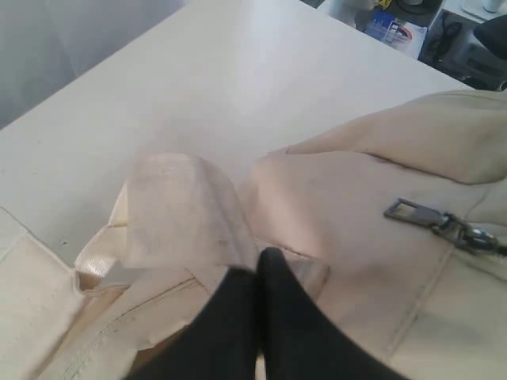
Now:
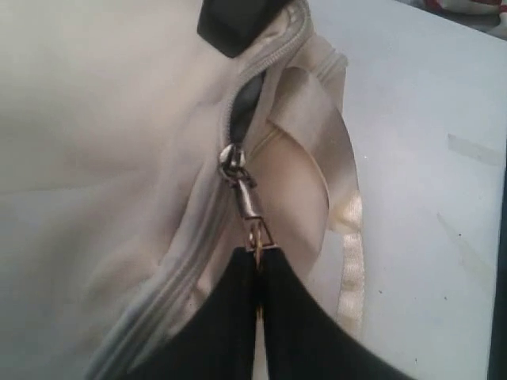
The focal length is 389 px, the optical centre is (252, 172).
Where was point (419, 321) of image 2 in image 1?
out of view
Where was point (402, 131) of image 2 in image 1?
out of view
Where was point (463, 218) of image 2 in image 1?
out of view
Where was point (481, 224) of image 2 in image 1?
out of view
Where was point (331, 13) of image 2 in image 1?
out of view
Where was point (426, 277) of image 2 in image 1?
out of view
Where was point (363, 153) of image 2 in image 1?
out of view
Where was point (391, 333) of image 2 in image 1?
out of view
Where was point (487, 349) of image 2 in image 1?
out of view
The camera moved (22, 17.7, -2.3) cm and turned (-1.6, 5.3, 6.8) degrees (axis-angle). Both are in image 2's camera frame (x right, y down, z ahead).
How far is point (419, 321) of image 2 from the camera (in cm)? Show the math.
Match in image 1: out of view, so can't triangulate
Depth ≈ 28.2 cm
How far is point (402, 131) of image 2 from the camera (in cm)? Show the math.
Match in image 1: out of view, so can't triangulate
Depth ≈ 37.7 cm
